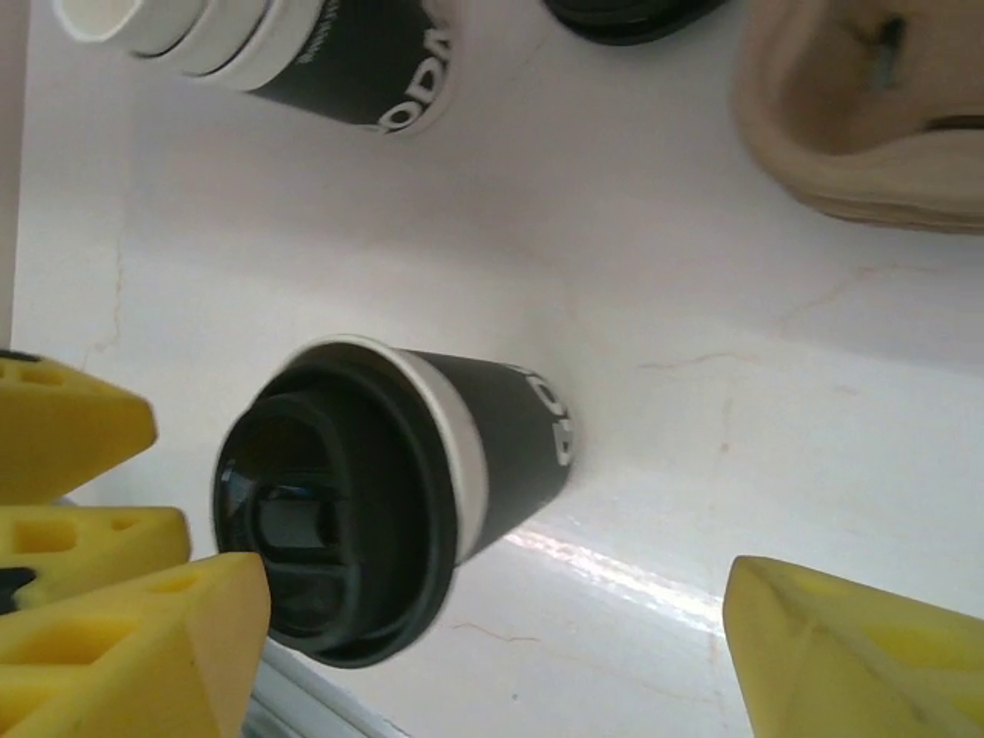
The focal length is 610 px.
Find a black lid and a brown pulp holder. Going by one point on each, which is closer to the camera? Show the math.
Black lid: at (332, 477), depth: about 15.4 cm
Brown pulp holder: at (858, 93), depth: about 17.6 cm
Comparison: 15.4 < 17.6
Answer: black lid
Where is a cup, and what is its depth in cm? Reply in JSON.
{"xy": [142, 26], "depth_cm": 18.0}
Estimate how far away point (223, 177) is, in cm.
39.1
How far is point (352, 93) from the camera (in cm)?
24.7
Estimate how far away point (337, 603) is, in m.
0.155
